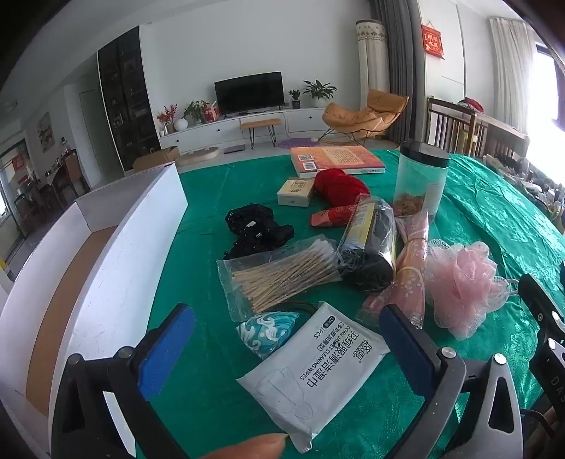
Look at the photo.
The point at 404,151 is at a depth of 25.7 centimetres.
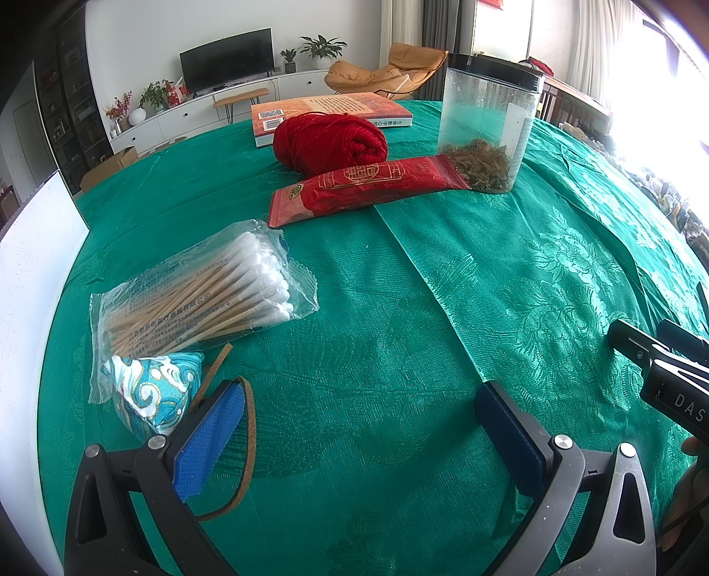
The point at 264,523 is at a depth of 7.5 centimetres.
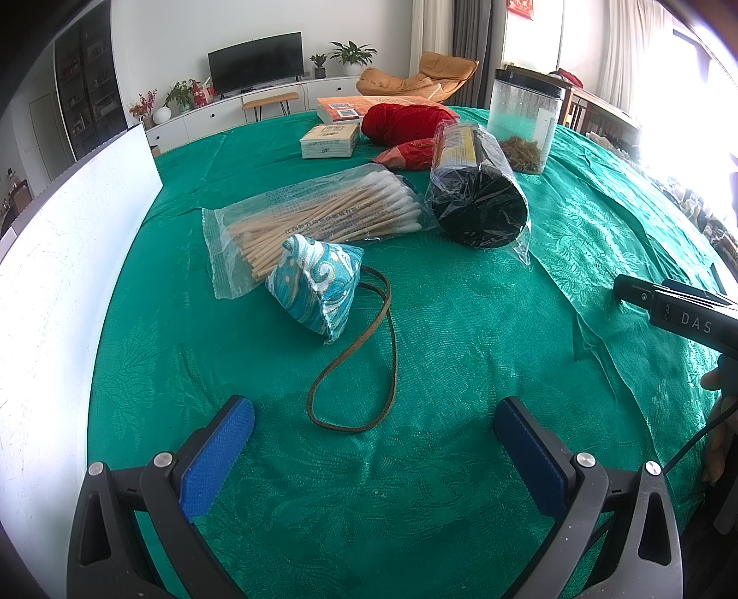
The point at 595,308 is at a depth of 14.1 centimetres.
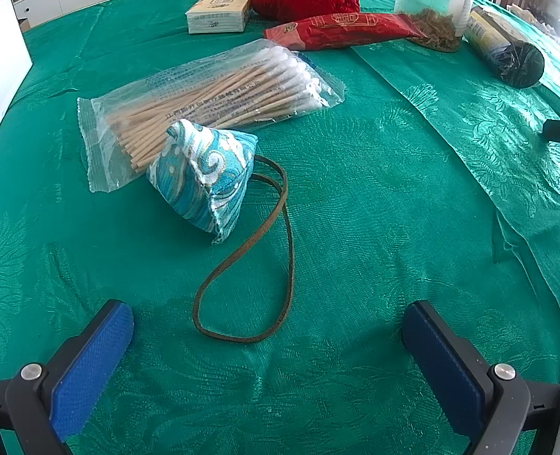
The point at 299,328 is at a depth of 10.9 centimetres.
